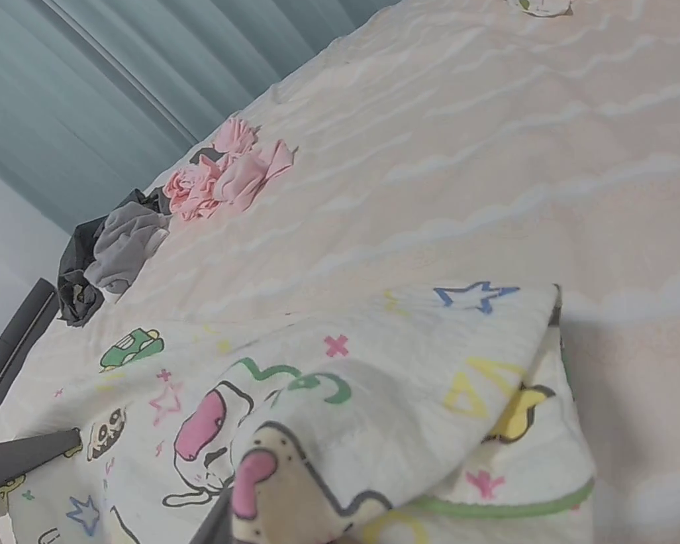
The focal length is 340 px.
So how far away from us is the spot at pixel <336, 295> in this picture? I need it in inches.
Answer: 9.1 inches.
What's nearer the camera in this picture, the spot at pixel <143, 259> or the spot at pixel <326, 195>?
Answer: The spot at pixel <326, 195>.
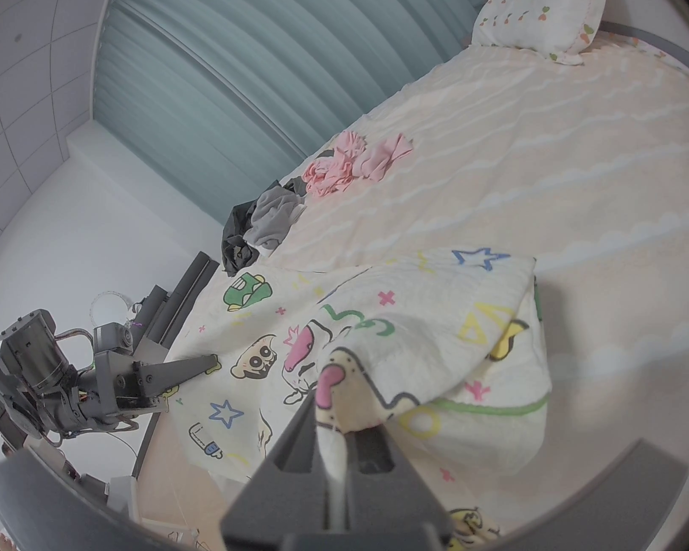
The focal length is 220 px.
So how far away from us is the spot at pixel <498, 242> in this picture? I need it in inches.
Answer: 6.4 inches.
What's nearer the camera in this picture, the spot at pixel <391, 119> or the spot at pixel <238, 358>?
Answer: The spot at pixel <238, 358>.
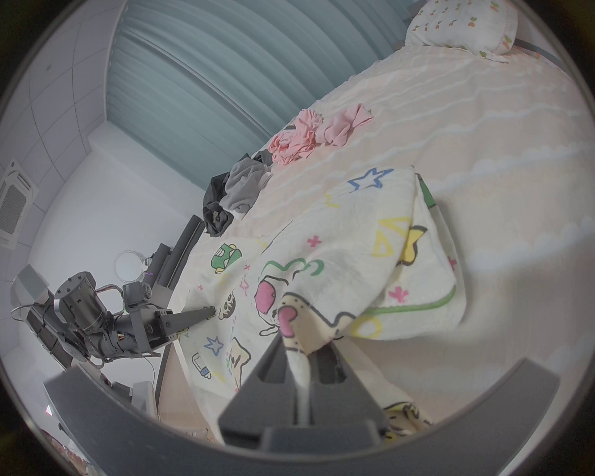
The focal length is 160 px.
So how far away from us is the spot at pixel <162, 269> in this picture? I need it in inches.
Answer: 72.9 inches.
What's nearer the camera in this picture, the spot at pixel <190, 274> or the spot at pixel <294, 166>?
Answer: The spot at pixel <294, 166>.
